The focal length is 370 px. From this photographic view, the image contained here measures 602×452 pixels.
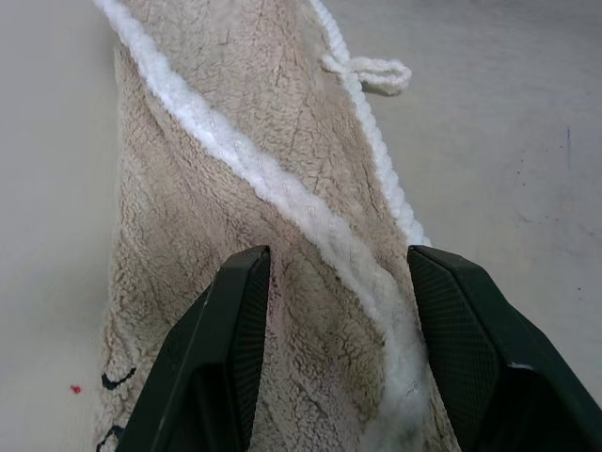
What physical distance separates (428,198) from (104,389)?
0.117m

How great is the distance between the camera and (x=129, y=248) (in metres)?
0.104

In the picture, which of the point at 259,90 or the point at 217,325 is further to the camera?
the point at 259,90

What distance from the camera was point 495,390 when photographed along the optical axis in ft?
0.199

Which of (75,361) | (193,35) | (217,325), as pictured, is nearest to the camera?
(217,325)

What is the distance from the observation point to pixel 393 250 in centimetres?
10.6

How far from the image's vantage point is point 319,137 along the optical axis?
0.119 meters

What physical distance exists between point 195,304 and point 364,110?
9.2 centimetres

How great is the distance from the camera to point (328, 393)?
0.086 meters

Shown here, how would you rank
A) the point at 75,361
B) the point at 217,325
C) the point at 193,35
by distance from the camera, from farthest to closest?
the point at 193,35 → the point at 75,361 → the point at 217,325

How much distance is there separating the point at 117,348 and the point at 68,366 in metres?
0.015

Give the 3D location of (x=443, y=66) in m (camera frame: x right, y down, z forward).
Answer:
(0.075, -0.085, 0.193)

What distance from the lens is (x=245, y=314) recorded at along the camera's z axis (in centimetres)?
7.1

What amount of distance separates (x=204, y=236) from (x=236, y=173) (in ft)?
0.068

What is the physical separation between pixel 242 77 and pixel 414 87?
9.4 cm

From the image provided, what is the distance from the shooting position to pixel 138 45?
12.2 centimetres

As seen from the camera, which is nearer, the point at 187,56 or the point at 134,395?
the point at 134,395

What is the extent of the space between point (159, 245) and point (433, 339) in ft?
0.246

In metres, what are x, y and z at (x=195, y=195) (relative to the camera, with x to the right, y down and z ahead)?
(-0.031, -0.009, 0.109)

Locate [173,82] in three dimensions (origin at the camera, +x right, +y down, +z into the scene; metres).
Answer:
(-0.041, -0.046, 0.118)

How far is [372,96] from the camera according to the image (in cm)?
16.6

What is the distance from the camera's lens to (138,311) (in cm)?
9.5

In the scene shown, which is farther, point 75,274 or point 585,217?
point 585,217
